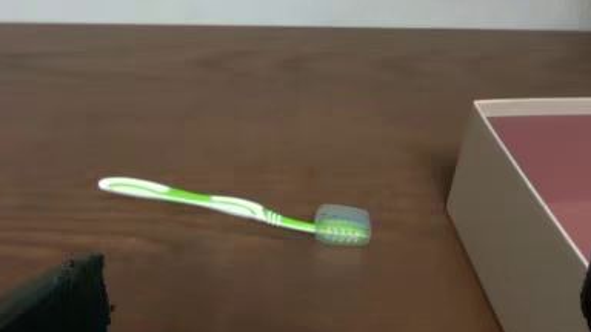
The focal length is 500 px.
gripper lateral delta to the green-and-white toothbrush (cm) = 0.4 to the right
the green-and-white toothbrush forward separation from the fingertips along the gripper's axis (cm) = 17.9
